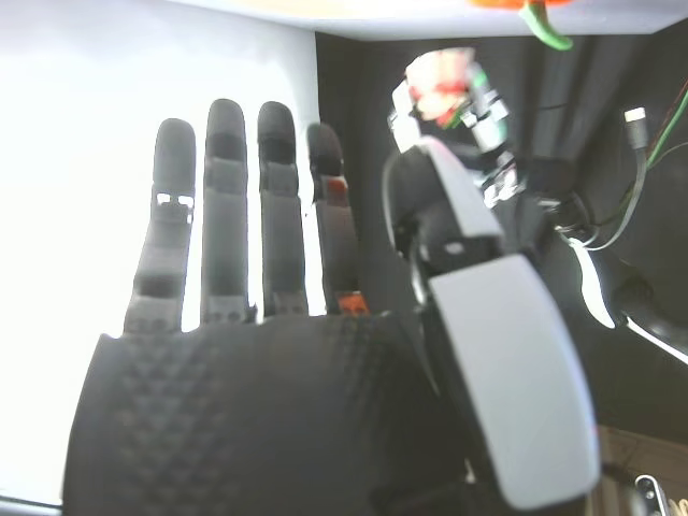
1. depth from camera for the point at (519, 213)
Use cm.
About 89.8 cm
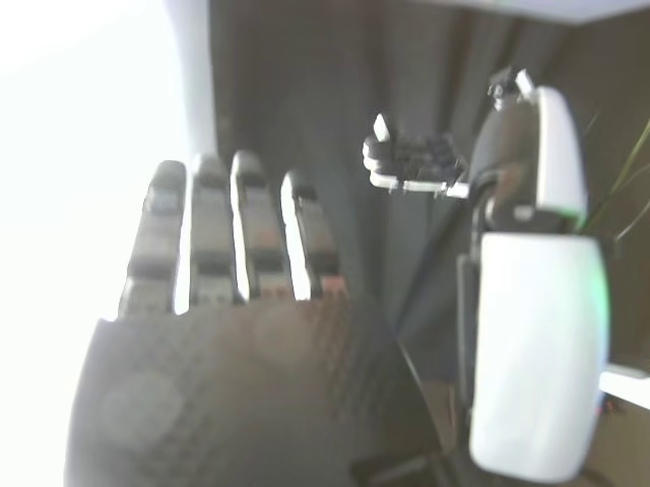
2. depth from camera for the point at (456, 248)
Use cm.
About 88.0 cm
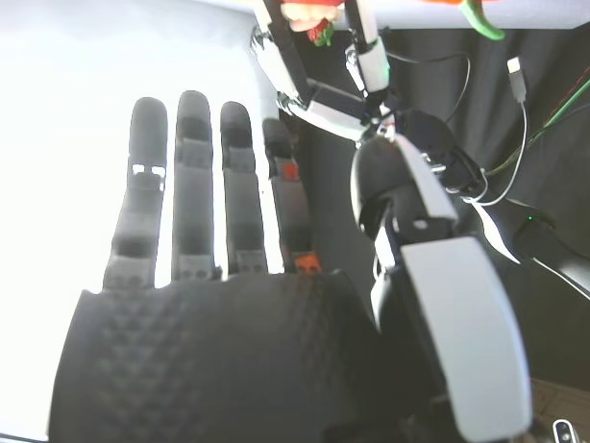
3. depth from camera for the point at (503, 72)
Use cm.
About 77.4 cm
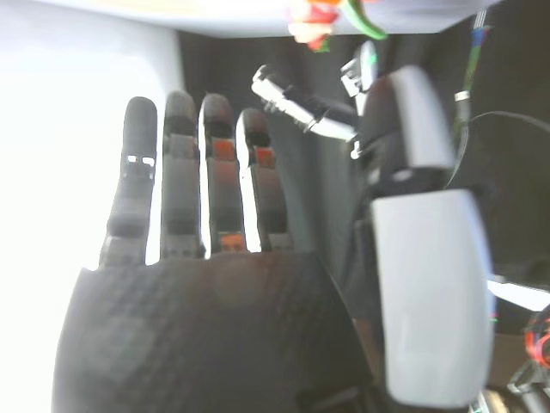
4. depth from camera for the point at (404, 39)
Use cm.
About 77.2 cm
